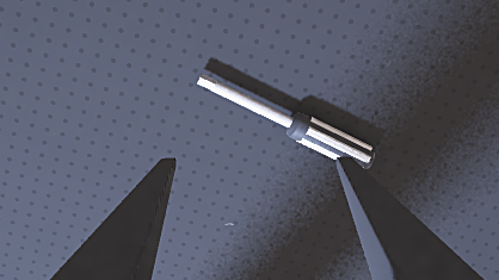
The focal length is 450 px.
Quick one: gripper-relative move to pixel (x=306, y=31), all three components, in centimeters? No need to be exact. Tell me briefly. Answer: 3cm right, 2cm up and 12cm forward from the fingertips.
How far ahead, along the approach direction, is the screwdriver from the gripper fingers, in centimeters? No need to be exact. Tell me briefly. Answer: 10cm along the approach axis.
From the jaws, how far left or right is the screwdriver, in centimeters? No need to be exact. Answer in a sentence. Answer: My estimate is 3cm right.
